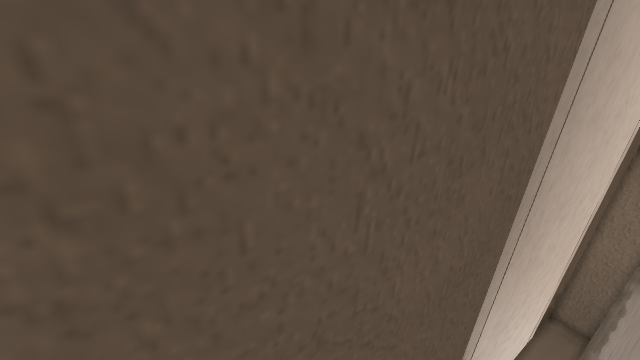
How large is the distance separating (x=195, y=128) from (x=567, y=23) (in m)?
0.539

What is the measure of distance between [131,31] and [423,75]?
0.238m

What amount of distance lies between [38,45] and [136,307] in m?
0.160

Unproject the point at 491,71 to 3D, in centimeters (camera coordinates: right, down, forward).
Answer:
(20.6, -13.0, 35.0)

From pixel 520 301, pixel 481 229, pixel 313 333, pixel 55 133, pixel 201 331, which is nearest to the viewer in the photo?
pixel 55 133

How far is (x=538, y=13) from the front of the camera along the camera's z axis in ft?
1.198

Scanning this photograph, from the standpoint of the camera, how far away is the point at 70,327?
6.93 inches

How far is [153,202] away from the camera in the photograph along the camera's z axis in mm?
177

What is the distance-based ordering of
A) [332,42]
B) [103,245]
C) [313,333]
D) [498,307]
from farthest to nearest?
[498,307] → [313,333] → [332,42] → [103,245]

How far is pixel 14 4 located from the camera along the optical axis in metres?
0.118

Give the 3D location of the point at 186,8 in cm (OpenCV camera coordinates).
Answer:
(-6.9, -8.9, 15.2)

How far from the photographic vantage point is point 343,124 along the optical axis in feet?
0.800

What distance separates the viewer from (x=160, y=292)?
202 mm

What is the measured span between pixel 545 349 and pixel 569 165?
145.7cm

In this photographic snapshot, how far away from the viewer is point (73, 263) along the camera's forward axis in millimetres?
164

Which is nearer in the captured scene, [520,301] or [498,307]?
[498,307]

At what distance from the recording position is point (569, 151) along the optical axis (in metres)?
0.685

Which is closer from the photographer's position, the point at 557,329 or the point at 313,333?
the point at 313,333

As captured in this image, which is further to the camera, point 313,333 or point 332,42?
point 313,333

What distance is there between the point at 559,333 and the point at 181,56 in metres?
2.355

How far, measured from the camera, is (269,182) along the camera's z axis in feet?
0.727

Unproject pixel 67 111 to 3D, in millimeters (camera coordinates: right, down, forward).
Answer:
(-120, -33, 139)

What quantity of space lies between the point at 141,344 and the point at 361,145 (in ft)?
0.755
